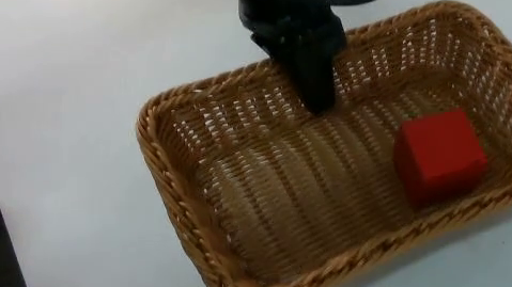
The cube at column 438, row 157: how wide in m?

0.072 m

Taking depth into account, what's the distance between the basket at column 363, row 161 and the cube at column 438, row 157 in m?

0.083 m

How far away from the viewer does the cube at column 438, row 157 sit in m?

0.483 m

